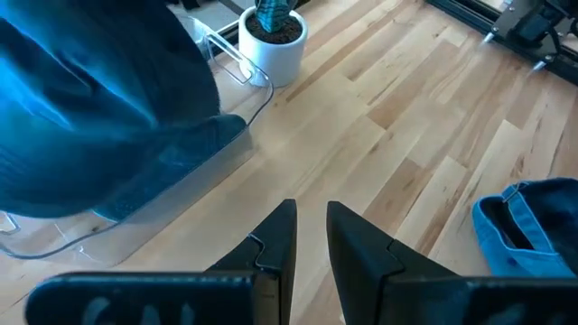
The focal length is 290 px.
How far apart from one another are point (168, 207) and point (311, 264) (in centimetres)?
17.2

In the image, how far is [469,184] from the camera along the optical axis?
404 mm

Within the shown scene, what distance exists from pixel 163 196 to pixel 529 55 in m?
0.697

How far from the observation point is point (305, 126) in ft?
1.358

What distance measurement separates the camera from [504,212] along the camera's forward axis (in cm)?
32.4

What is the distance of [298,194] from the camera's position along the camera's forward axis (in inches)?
14.21

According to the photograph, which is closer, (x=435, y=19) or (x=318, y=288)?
(x=318, y=288)

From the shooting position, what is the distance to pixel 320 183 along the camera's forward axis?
37.2 centimetres

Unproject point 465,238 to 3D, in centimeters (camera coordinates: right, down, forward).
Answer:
(21.8, 9.2, 36.2)

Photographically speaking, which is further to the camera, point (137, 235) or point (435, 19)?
point (435, 19)

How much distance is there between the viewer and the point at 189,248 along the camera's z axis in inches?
12.25

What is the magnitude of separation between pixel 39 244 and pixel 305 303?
27.6 centimetres

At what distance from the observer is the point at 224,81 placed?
0.435 meters

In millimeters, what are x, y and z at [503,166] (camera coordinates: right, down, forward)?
(315, 2, 429)

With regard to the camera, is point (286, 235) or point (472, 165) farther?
point (472, 165)

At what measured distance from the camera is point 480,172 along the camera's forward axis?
16.42 inches

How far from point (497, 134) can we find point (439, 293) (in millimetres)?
522

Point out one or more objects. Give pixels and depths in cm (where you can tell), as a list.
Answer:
- clear container (195,167)
- plant (270,36): 39.2 cm
